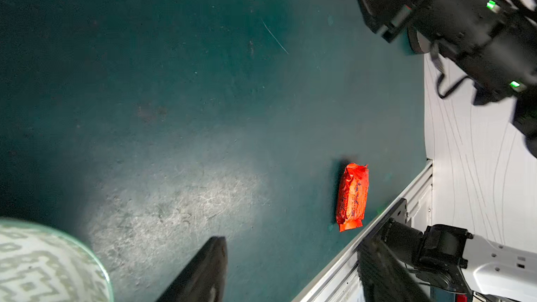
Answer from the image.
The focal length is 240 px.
1. Can you confirm the red tea bag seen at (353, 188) lies to the right of the end effector?
Yes
2. Distance the end effector must still advance to come level with the red tea bag? Roughly is fine.
0.20 m
